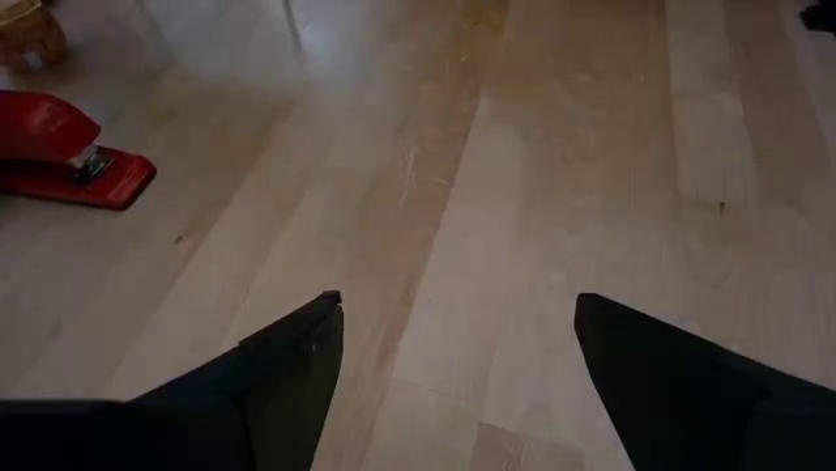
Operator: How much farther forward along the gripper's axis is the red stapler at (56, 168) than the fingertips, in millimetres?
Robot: About 166 mm.
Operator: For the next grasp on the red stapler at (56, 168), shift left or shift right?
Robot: Left.
